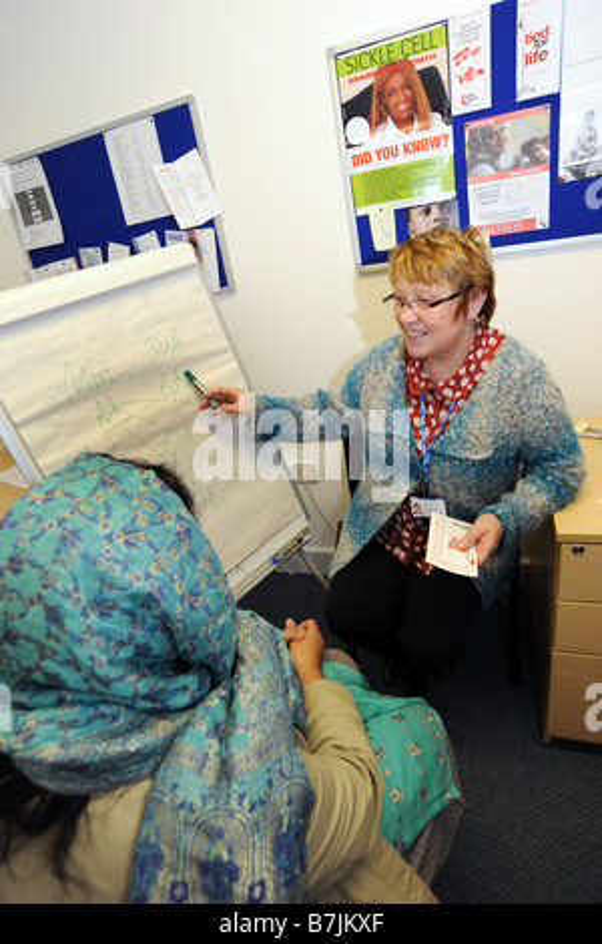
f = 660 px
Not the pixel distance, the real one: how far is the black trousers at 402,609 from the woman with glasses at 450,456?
approximately 0.45 metres
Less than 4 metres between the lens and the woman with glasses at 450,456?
yep
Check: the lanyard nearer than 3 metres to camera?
yep
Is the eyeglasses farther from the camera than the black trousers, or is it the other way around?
the black trousers
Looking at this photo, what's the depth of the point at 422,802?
approximately 1.21 metres
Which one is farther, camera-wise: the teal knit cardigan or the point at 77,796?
the teal knit cardigan
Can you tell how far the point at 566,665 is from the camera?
approximately 1.57 metres
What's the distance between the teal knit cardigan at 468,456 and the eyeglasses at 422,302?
approximately 0.38 metres
